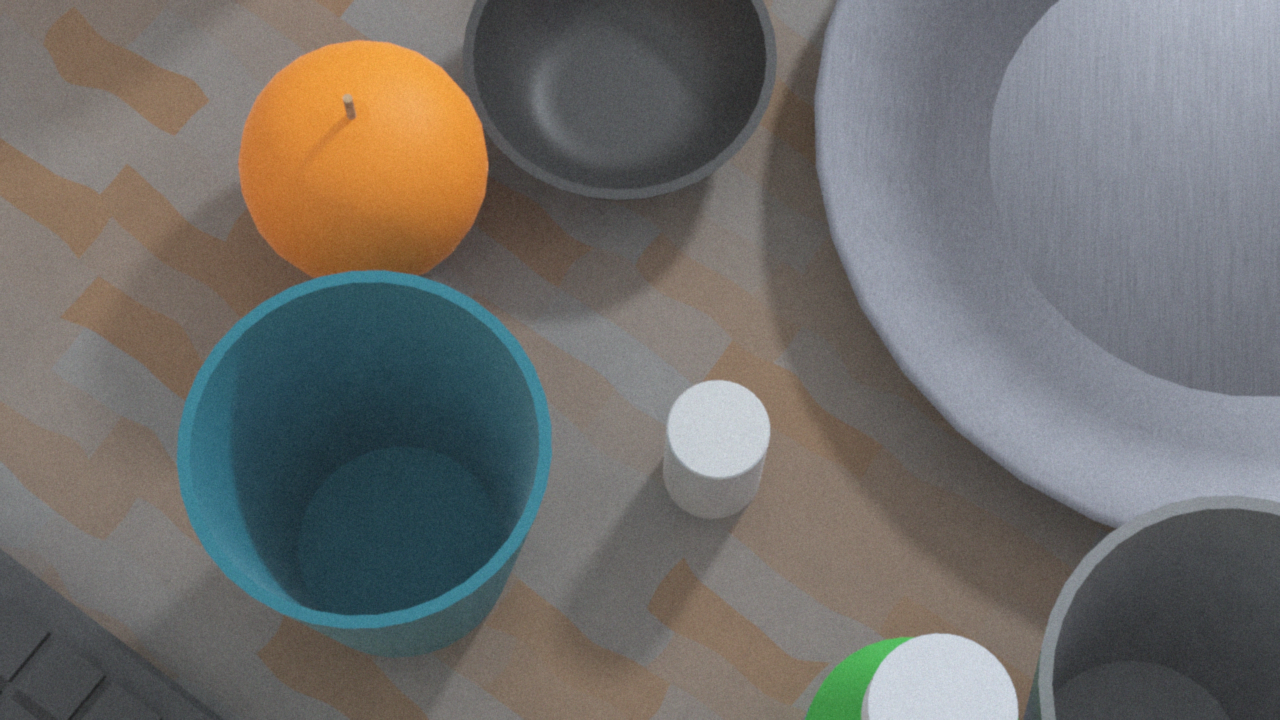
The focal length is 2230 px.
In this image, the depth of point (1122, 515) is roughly 0.588m.
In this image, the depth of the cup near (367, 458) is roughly 0.610m.
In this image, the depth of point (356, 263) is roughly 0.591m.
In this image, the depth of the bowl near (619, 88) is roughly 0.648m.
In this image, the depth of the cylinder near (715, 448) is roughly 0.575m.
